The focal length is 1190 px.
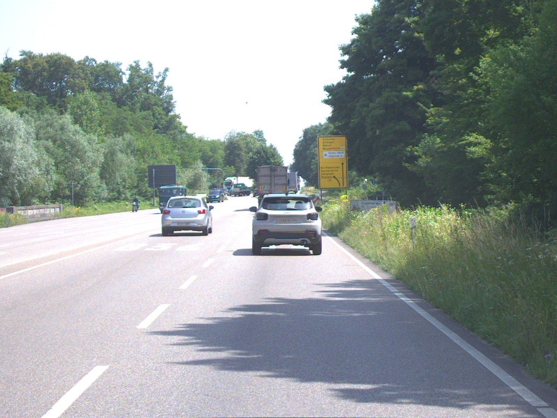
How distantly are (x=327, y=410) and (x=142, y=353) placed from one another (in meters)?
3.57

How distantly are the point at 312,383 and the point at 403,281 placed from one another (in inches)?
463

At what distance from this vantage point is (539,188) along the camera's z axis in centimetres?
4870

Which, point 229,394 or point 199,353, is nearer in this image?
point 229,394

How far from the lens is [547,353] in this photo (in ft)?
32.6

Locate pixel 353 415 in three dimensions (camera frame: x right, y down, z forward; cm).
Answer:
(53, 144, 840)

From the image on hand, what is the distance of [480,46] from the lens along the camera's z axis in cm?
4804

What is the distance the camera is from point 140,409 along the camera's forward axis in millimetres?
8736

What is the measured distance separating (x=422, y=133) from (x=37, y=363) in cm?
6804

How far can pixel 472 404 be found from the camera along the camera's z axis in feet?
29.2

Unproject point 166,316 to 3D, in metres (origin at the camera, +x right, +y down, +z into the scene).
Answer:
(-1.45, 1.37, 15.45)

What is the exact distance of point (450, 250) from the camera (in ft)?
63.4

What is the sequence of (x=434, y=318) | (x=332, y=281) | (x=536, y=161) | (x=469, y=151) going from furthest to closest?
(x=469, y=151) → (x=536, y=161) → (x=332, y=281) → (x=434, y=318)

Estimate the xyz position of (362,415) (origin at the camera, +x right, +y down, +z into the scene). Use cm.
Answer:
(59, 144, 839)

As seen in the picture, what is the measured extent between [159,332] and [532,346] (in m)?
4.83

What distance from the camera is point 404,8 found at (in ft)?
258

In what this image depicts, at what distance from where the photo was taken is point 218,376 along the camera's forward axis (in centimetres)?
1028

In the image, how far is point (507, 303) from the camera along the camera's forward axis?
1296cm

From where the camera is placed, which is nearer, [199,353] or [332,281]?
[199,353]

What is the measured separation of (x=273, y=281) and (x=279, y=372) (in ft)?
35.9

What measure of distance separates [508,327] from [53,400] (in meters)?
4.87

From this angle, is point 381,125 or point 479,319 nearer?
point 479,319

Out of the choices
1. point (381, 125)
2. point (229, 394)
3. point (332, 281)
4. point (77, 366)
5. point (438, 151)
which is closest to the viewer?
point (229, 394)
